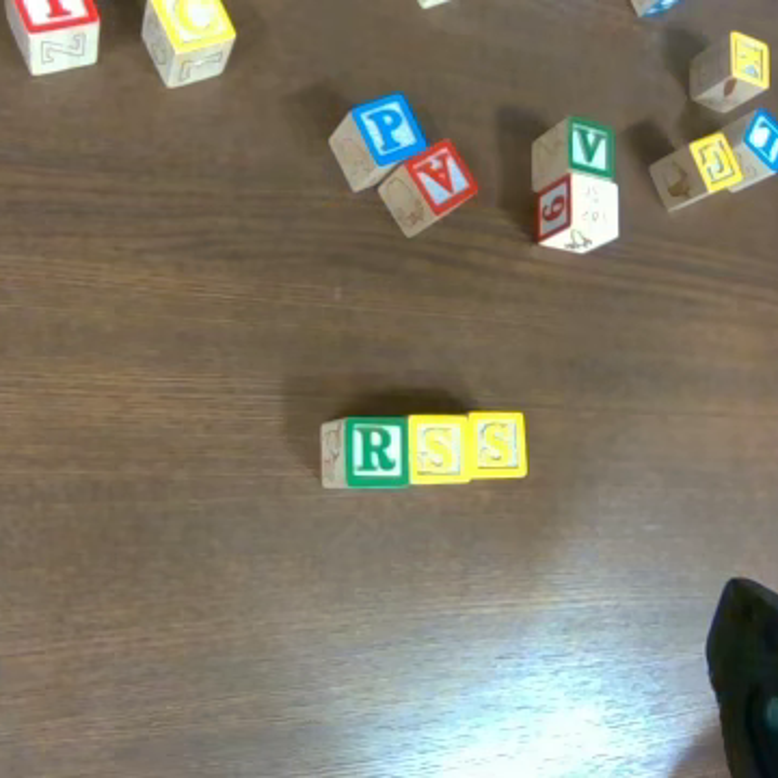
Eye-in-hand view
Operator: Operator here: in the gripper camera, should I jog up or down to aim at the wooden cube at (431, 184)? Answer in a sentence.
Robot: Pointing the TCP at the wooden cube at (431, 184) means moving it in the image up.
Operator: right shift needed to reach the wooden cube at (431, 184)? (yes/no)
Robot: yes
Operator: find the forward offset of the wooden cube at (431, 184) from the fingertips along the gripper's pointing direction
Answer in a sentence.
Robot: The remaining forward travel before the fingers are even with the wooden cube at (431, 184) is 27.3cm.
